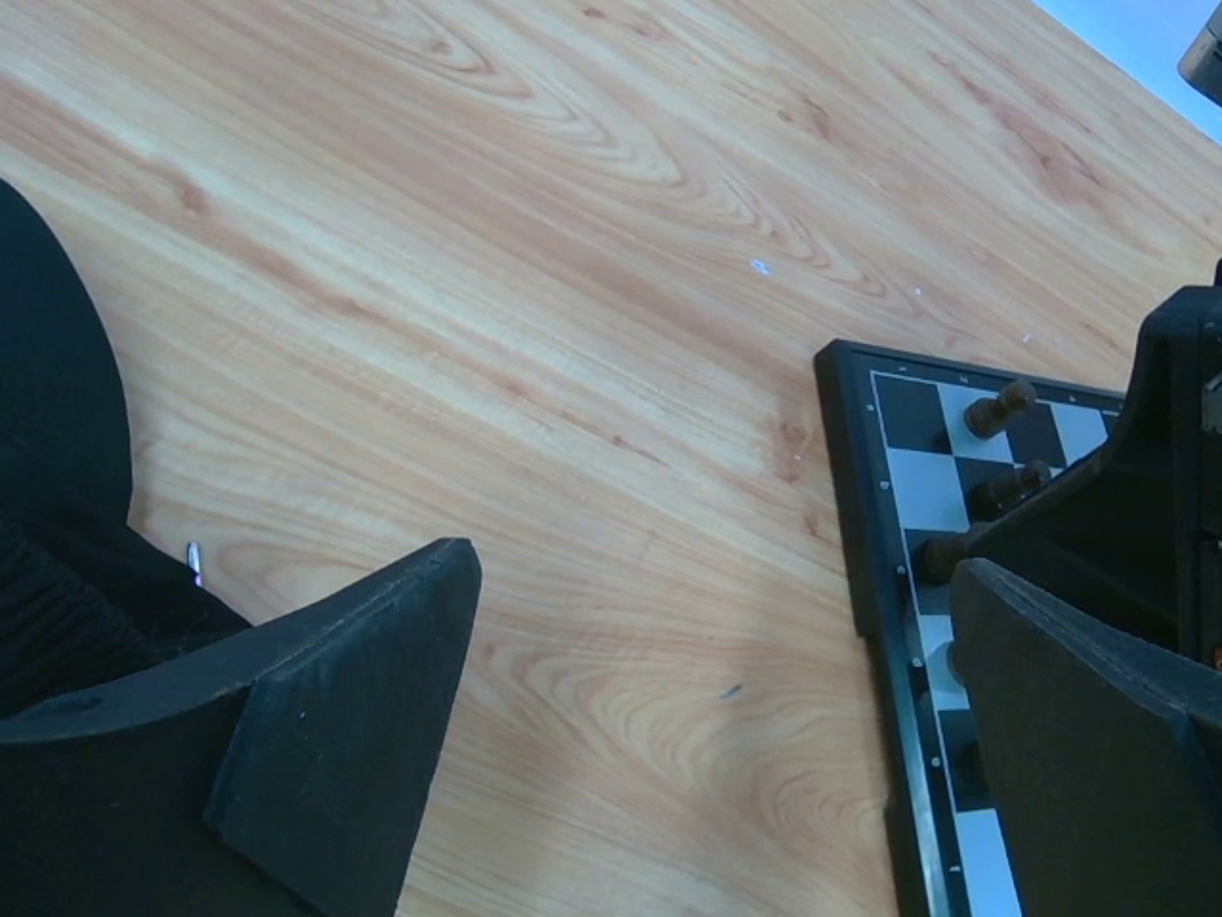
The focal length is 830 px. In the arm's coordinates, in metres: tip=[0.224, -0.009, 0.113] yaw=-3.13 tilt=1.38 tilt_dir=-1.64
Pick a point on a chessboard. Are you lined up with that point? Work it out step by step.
Chessboard: pixel (911, 459)
Where the gripper would land if lowered straight down: (556, 690)
Gap right in the picture ≈ 0.120 m
Gap up in the picture ≈ 0.097 m
Picture right, in the arm's axes = (cos(yaw), sin(yaw)) = (cos(-3.13), sin(-3.13)) = (-1.000, -0.012)
Picture up, in the arm's axes = (-sin(yaw), cos(yaw)) = (0.012, -1.000)
Move = gap right · picture right + gap up · picture up = 0.120 · (-1.000, -0.012) + 0.097 · (0.012, -1.000) = (-0.119, -0.098) m
Goal = tip + move = (0.224, -0.009) + (-0.119, -0.098) = (0.105, -0.107) m
Length of the move = √((-0.119)² + (-0.098)²) = 0.154 m
Lined up (within 0.02 m)? 0.154 ≥ 0.02, so no
